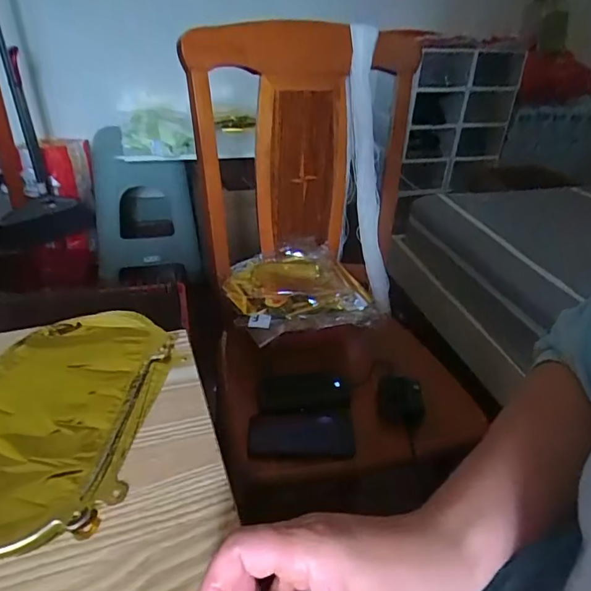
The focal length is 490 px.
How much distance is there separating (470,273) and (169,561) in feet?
5.437

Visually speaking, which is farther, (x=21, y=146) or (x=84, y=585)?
(x=21, y=146)

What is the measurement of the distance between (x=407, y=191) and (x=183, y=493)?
2.178 metres

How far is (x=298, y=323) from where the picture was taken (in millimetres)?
856

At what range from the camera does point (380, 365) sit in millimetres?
903

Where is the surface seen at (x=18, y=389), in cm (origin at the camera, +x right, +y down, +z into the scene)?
(-21.6, 7.3, 38.1)

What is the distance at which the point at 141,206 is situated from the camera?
70.37 inches

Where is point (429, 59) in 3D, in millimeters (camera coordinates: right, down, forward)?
(613, -1080, 2240)

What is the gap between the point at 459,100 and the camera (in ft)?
8.235

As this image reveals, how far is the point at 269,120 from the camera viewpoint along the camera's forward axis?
102.4 centimetres

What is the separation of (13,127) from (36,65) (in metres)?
0.360

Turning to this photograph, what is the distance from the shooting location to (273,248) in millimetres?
1061

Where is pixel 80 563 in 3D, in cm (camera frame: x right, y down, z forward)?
(-12.5, 15.5, 28.3)

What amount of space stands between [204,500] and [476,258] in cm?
164.3

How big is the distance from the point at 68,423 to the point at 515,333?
68.99 inches

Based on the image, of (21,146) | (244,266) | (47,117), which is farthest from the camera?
(47,117)

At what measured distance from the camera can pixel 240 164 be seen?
1749 millimetres

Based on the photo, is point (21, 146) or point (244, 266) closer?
point (244, 266)

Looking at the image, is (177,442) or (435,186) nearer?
(177,442)

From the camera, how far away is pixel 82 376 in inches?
15.62

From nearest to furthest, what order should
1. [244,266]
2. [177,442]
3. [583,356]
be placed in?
[583,356], [177,442], [244,266]

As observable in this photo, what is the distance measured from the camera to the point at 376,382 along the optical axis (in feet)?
2.842

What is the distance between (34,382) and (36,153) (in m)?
1.561
